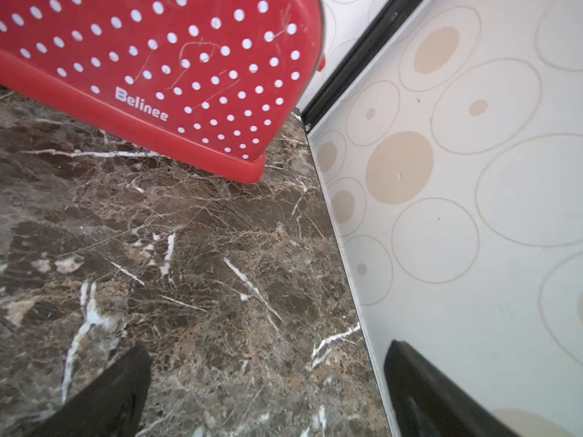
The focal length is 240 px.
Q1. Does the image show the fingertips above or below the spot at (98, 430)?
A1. above

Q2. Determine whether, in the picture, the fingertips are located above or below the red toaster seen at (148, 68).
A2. below

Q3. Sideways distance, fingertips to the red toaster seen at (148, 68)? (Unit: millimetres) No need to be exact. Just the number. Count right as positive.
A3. -98

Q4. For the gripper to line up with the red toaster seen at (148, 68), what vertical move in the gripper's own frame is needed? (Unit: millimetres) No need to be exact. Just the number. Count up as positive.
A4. 100

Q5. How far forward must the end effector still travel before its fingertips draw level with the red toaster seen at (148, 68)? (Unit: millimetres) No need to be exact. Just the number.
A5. 158

